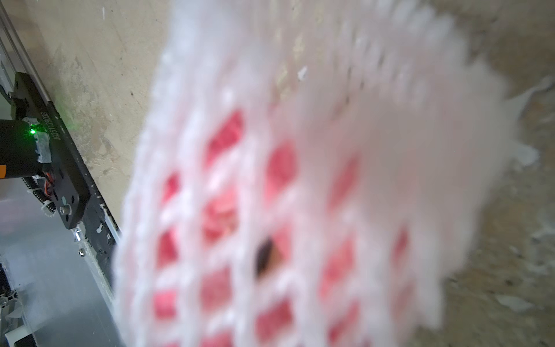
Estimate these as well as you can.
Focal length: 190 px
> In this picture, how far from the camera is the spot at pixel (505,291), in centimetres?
Approximately 7.0 cm.
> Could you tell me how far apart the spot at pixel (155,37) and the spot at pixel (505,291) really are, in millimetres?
Just about 222 mm.
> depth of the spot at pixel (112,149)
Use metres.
I'd estimate 0.187 m.
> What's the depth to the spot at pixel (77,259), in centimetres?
Roughly 25.3 cm.
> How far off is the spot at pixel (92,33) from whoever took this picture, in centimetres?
The spot at pixel (92,33) sits about 17.6 cm away.
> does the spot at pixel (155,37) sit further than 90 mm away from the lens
Yes
